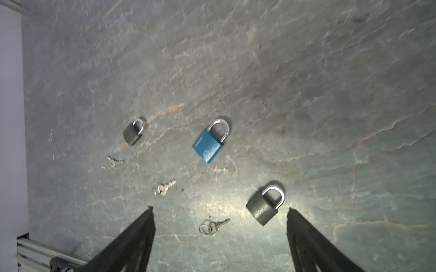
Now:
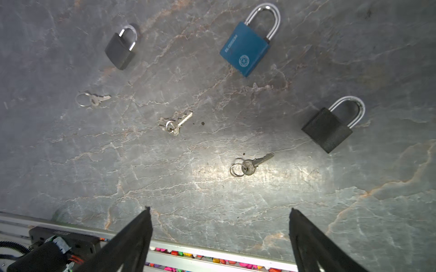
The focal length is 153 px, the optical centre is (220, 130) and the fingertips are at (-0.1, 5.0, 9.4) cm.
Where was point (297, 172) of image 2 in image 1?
[246, 237]
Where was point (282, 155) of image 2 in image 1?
[235, 221]
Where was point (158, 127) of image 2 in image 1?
[152, 188]
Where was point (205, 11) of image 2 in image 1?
[186, 115]
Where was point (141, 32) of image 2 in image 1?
[147, 122]
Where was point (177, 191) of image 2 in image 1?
[162, 240]
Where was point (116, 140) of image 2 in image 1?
[124, 193]
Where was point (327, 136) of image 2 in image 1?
[261, 213]
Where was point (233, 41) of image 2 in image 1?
[200, 140]
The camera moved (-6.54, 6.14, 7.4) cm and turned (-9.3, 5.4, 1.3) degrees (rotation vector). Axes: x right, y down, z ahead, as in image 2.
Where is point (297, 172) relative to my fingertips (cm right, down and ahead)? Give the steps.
In image 1: (246, 237)
Lens distortion: small
With the camera's turn undone = (246, 237) rotated by (9.3, -5.4, -1.3) degrees = (232, 202)
Parallax in x = 232 - 297 = -65 px
Pixels from centre = 232 - 220 = 12 px
Depth = (focal length * move right - pixels from centre * move ahead) / parallax = (153 * (-6.54) - 12 * 7.4) / (-65) = (-1000.62 - 88.8) / (-65) = -1089.42 / (-65) = 16.8 cm
Right of the camera: about 8.4 cm
Down from the camera: about 4.3 cm
From the fingertips = (right, down, depth) - fingertips = (8.4, 4.3, 16.8) - (-0.1, 5.0, 9.4) = (8.5, -0.7, 7.4) cm
Would closing now pinch that exact spot? no
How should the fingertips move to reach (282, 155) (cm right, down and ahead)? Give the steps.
In image 1: (235, 221)
Lens distortion: small
With the camera's turn undone = (235, 221) rotated by (9.3, -5.4, -1.3) degrees = (222, 190)
Parallax in x = 222 - 282 = -60 px
Pixels from centre = 222 - 220 = 2 px
Depth = (focal length * move right - pixels from centre * move ahead) / parallax = (153 * (-6.54) - 2 * 7.4) / (-60) = (-1000.62 - 14.8) / (-60) = -1015.42 / (-60) = 16.9 cm
Right of the camera: about 6.8 cm
Down from the camera: about 2.5 cm
From the fingertips = (right, down, depth) - fingertips = (6.8, 2.5, 16.9) - (-0.1, 5.0, 9.4) = (6.9, -2.5, 7.5) cm
Would closing now pinch that exact spot? no
